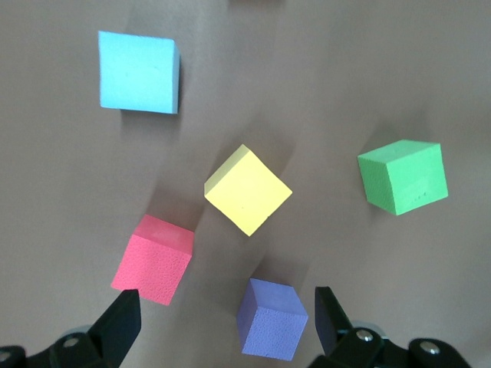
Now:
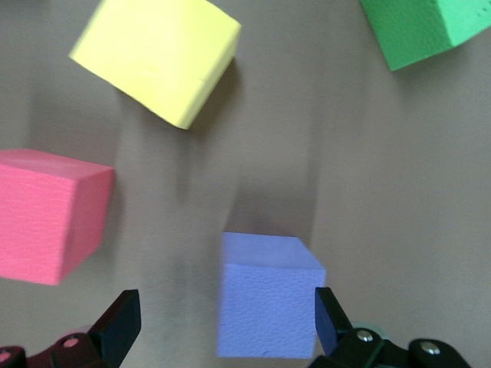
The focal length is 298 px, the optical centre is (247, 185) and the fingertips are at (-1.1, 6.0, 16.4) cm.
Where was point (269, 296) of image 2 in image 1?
[276, 326]
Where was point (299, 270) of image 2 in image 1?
[294, 314]
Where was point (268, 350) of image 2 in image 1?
[269, 353]
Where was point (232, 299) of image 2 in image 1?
[256, 324]
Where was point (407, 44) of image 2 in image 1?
[377, 197]
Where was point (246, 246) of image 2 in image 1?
[265, 292]
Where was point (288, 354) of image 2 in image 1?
[279, 357]
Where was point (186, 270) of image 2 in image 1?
[223, 297]
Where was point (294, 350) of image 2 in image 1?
[283, 355]
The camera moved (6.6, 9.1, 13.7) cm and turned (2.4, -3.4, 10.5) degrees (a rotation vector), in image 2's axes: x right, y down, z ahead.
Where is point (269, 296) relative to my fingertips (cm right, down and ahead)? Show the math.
Match in image 1: (276, 326)
Lens distortion: small
With the camera's turn undone = (276, 326) rotated by (-2.4, 3.4, -10.5) degrees = (322, 333)
Parallax in x = 322 - 269 = 53 px
Pixels from centre = 322 - 247 = 75 px
Depth = (focal length * move right - pixels from centre * move ahead) / parallax = (298 * 6.6 - 75 * 13.7) / 53 = (1966.8 - 1027.5) / 53 = 939.3 / 53 = 17.7 cm
Right of the camera = (x - centre x) * depth / focal length = (269 - 247) * 17.7 / 298 = 1.3 cm
Down from the camera = (y - centre y) * depth / focal length = (296 - 185) * 17.7 / 298 = 6.6 cm
Offset = (right, down, depth) - fingertips = (1.3, 6.6, 17.7) - (-1.1, 6.0, 16.4) = (2.4, 0.6, 1.3) cm
Between the fingers? maybe
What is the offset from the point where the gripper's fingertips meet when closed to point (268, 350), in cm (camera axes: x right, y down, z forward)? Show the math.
Match in image 1: (269, 353)
Lens distortion: small
With the camera's turn undone = (269, 353) rotated by (-2.4, 3.4, -10.5) degrees = (320, 363)
Parallax in x = 320 - 268 = 52 px
Pixels from centre = 320 - 247 = 73 px
Depth = (focal length * move right - pixels from centre * move ahead) / parallax = (298 * 6.6 - 73 * 13.7) / 52 = (1966.8 - 1000.1) / 52 = 966.7 / 52 = 18.6 cm
Right of the camera = (x - centre x) * depth / focal length = (268 - 247) * 18.6 / 298 = 1.3 cm
Down from the camera = (y - centre y) * depth / focal length = (350 - 185) * 18.6 / 298 = 10.3 cm
Offset = (right, down, depth) - fingertips = (1.3, 10.3, 18.6) - (-1.1, 6.0, 16.4) = (2.4, 4.3, 2.2) cm
Between the fingers? no
